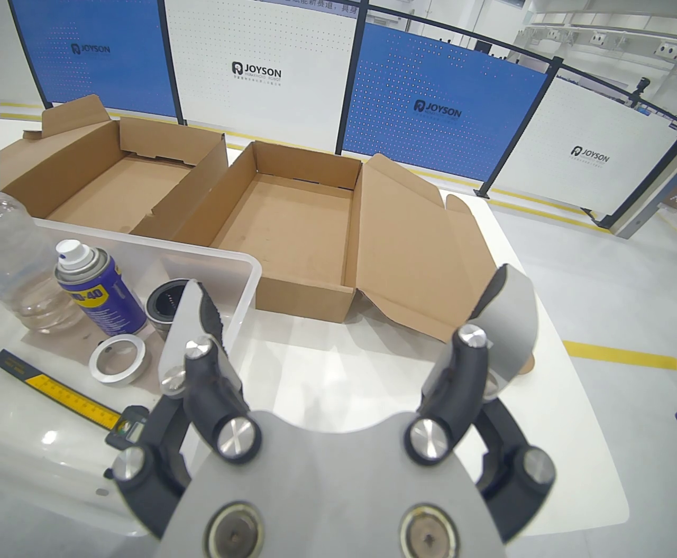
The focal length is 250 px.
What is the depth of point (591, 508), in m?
0.217
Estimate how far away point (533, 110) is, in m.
1.892
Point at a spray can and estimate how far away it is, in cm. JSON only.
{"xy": [85, 272], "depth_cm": 19.3}
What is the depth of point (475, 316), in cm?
8.4
